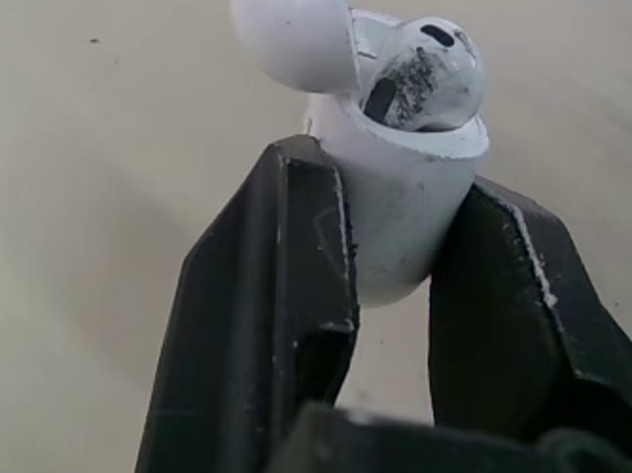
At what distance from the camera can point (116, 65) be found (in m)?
0.232

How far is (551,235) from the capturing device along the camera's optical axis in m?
0.079

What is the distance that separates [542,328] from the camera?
0.069m

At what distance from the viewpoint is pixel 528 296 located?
7.3cm

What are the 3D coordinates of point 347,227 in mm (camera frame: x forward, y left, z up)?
(74, -3, 1)

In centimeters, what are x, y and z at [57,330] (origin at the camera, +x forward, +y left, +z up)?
(15.3, 5.2, -1.9)

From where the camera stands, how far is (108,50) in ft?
0.781

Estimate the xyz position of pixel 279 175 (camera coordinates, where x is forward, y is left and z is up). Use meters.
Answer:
(0.076, 0.004, 0.006)

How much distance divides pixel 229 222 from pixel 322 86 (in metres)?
0.017

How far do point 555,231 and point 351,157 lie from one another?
23 millimetres

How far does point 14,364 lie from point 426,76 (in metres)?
0.104

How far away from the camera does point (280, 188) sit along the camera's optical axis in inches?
2.94

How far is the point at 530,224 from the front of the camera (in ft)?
0.264

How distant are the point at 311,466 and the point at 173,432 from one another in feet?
0.054

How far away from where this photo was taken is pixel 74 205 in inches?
7.08

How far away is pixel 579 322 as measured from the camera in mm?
70
